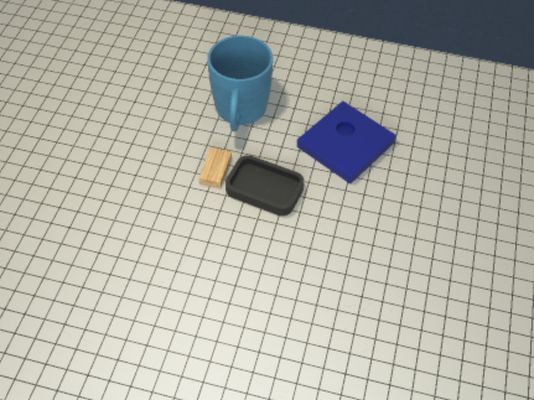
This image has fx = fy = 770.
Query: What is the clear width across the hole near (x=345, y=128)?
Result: 2.7 centimeters
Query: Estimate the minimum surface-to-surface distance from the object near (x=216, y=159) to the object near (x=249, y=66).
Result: 2.7 centimeters
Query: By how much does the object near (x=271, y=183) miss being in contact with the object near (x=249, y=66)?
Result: 3.7 centimeters
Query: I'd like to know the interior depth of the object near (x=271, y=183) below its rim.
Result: 1.1 centimeters
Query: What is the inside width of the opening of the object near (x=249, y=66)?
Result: 8.3 centimeters
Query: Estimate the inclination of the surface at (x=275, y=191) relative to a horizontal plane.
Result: 0°
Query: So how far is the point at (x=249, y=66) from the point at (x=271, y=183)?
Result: 19.3 centimeters
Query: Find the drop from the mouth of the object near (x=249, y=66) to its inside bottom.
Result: 9.4 centimeters
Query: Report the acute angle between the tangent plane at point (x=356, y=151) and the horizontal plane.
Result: 0°
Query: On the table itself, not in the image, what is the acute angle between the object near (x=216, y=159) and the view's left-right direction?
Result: 76°
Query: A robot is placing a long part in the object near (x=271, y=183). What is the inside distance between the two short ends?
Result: 8.6 centimeters
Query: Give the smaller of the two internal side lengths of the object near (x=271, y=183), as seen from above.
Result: 5.3 centimeters
